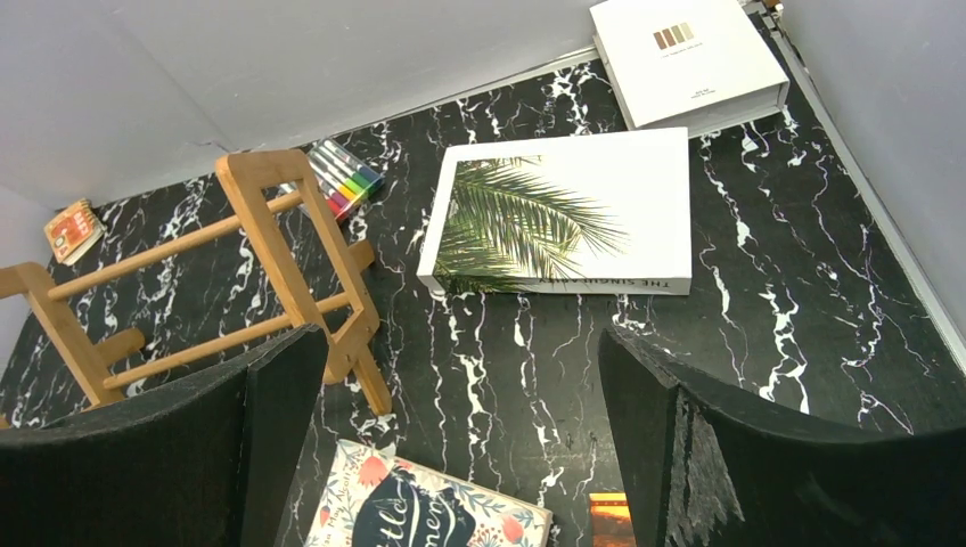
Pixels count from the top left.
Query: For this image, determine the depth of the thin orange book @ (75, 228). Measure in centimeters.
Result: 79.2
Query: In this picture, how far from the camera is the palm-leaf book @ (562, 215)? Measure in centimeters.
Result: 50.3
Query: The palm-leaf book @ (562, 215) — how long is it? Measure in centimeters.
Result: 26.8
